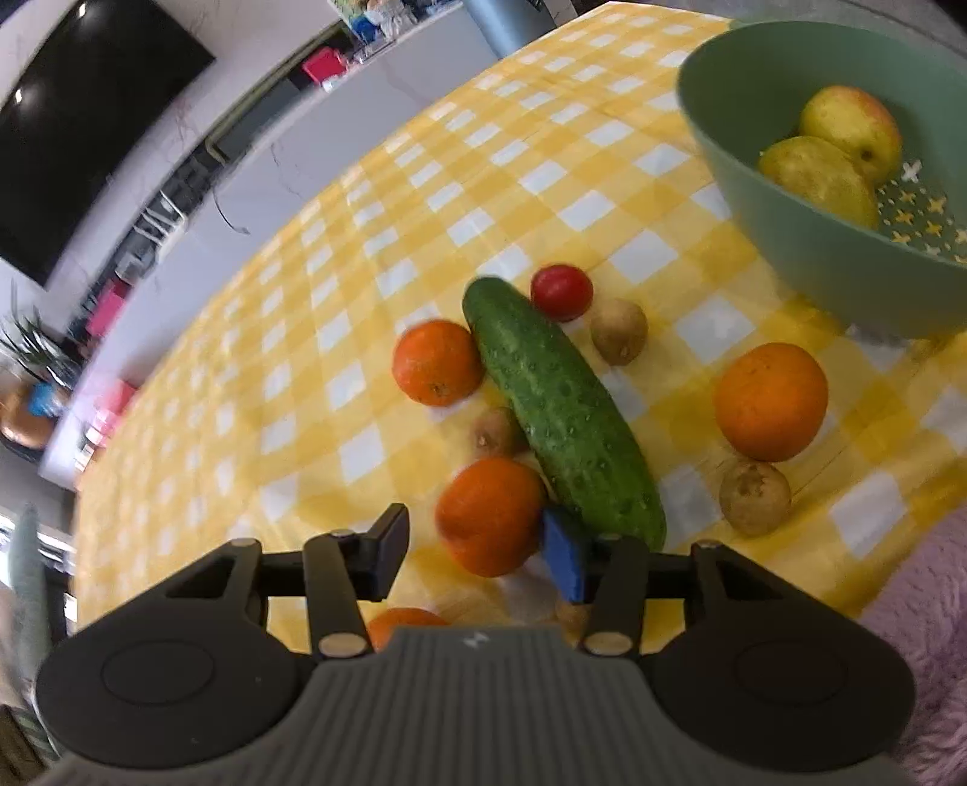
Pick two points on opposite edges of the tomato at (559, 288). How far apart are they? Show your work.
True span ~ 2.9 cm
Opposite edges: (540, 269), (584, 313)
Span in the image = sqrt((584 - 540)**2 + (313 - 269)**2) = 62 px
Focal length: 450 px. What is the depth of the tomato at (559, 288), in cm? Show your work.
Distance = focal length * true span / span in the image = 450 * 2.9 / 62 = 21.0 cm
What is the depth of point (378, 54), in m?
1.142
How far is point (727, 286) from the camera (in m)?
0.180
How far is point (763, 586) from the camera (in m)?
0.067
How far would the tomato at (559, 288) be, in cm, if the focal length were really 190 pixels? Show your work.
Distance = focal length * true span / span in the image = 190 * 2.9 / 62 = 8.9 cm
